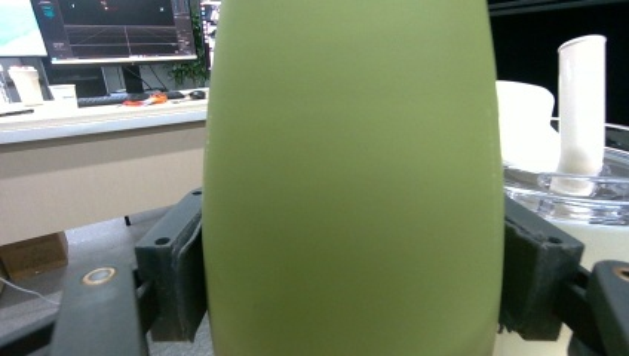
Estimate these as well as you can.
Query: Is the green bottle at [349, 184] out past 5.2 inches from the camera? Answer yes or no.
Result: no
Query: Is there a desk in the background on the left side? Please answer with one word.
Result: Yes
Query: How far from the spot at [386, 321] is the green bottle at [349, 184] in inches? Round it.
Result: 1 inch
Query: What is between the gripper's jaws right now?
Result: A smooth olive-green object
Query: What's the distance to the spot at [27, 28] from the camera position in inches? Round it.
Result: 122 inches
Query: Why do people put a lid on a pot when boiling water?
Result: A lid traps heat, so the water boils faster.
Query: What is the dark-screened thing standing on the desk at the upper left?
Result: It is a computer monitor.
